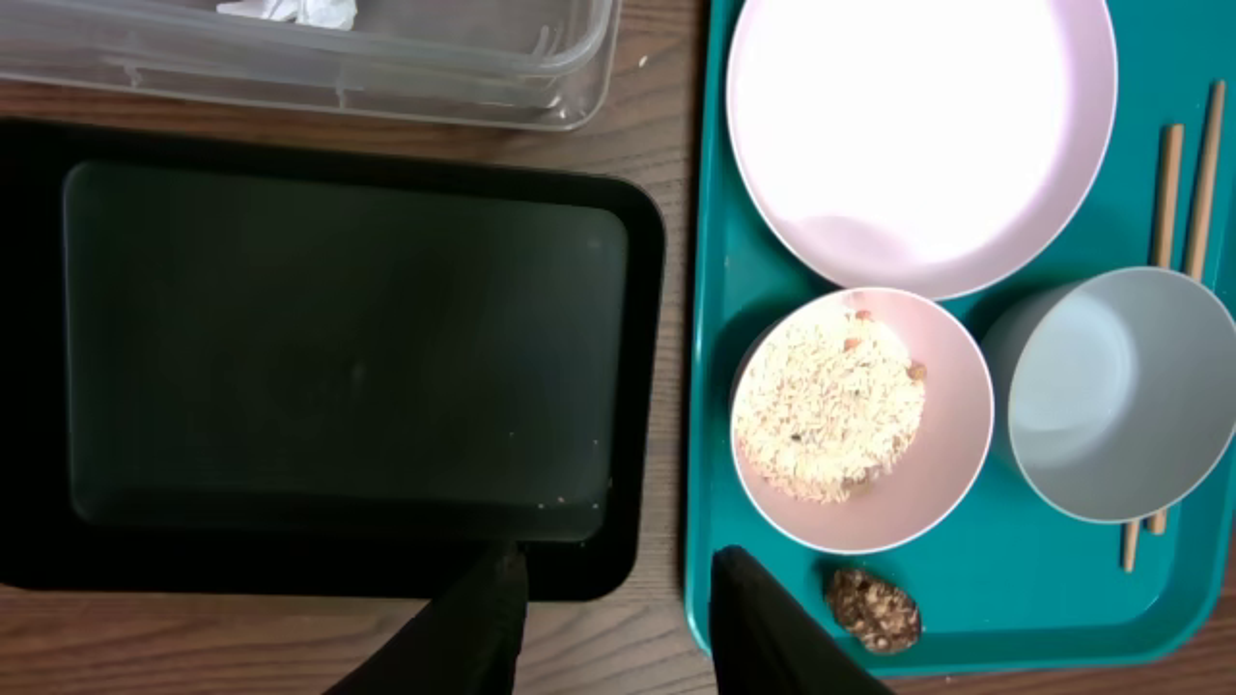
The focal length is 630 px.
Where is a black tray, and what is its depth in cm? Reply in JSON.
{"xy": [348, 331], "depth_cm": 28.9}
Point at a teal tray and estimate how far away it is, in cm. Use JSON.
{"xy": [705, 481], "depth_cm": 31.5}
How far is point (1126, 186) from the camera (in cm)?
32.0
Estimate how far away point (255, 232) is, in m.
0.278
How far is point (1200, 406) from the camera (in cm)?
30.1
